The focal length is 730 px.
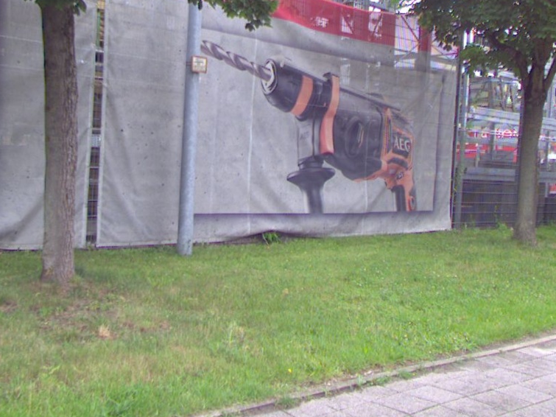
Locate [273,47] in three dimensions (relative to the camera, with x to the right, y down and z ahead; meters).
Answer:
(-0.08, -2.36, 11.12)

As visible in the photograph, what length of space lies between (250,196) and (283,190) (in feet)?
2.21

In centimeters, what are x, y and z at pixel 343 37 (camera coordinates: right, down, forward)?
(107, -273, 1218)

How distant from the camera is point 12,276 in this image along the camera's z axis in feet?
22.9

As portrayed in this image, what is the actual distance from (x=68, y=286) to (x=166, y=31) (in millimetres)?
4451

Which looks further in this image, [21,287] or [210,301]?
[210,301]

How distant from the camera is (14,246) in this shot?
28.0ft

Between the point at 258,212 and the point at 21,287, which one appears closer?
the point at 21,287

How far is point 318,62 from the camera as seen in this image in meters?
11.8

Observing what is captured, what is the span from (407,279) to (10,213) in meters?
4.70

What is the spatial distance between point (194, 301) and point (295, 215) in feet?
17.0

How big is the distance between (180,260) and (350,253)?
8.33 feet

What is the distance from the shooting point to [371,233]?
12.5 m

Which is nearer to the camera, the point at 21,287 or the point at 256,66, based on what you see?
the point at 21,287

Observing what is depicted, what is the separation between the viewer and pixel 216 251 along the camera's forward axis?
9885 mm

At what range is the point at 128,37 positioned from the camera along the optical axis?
9.39m

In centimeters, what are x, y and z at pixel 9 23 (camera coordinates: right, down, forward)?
(-312, -205, 826)

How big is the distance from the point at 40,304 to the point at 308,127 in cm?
674

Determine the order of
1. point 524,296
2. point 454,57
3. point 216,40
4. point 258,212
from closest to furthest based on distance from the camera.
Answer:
1. point 524,296
2. point 216,40
3. point 258,212
4. point 454,57

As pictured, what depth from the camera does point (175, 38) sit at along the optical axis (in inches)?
389

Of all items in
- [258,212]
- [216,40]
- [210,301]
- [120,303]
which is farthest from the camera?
[258,212]

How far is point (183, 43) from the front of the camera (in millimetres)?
9997

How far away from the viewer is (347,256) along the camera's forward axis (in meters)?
9.72
